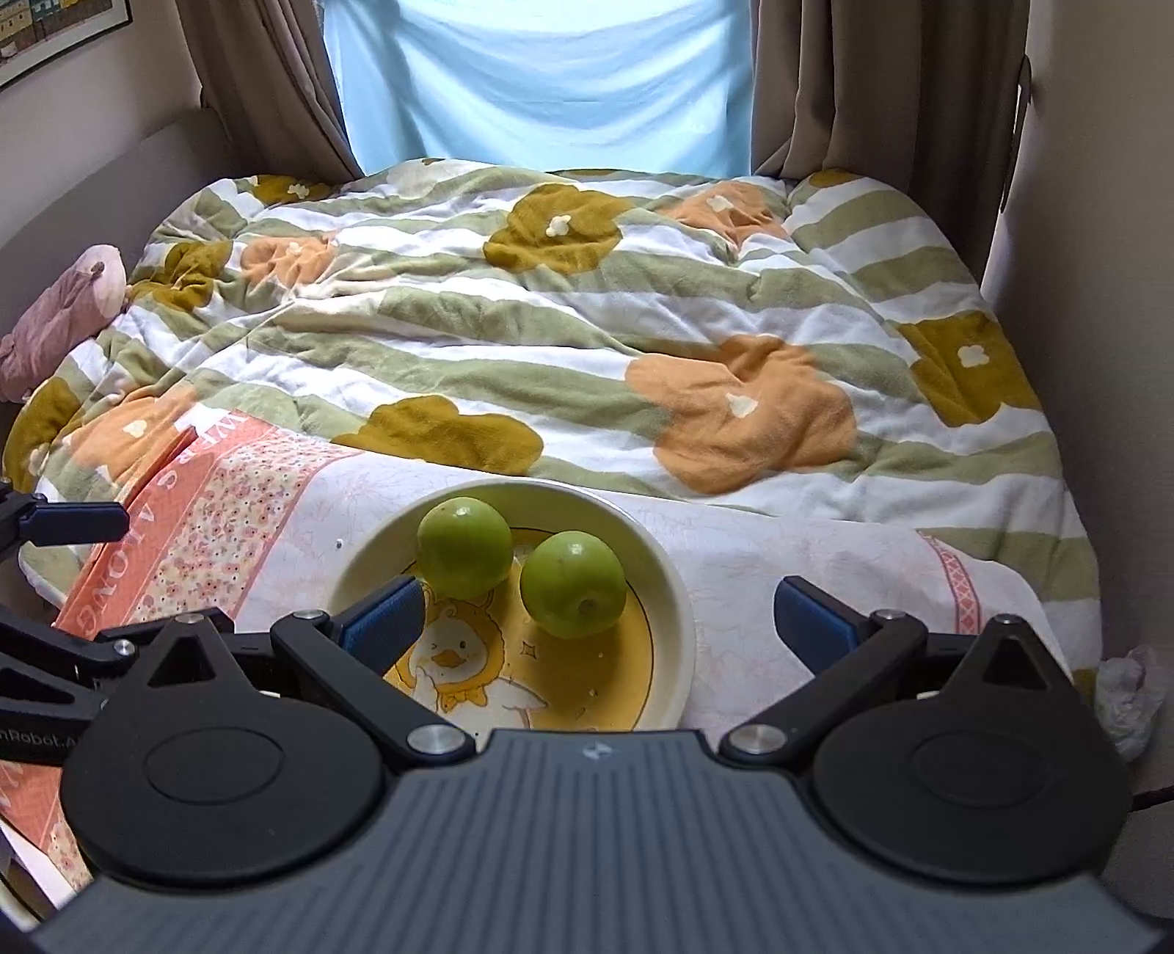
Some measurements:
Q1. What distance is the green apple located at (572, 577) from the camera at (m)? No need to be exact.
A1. 0.26 meters.

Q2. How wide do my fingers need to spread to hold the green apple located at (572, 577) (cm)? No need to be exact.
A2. 5 centimeters.

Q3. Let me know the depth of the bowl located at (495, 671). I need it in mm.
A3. 272 millimeters.

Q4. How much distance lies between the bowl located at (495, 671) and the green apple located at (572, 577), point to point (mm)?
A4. 72 millimeters.

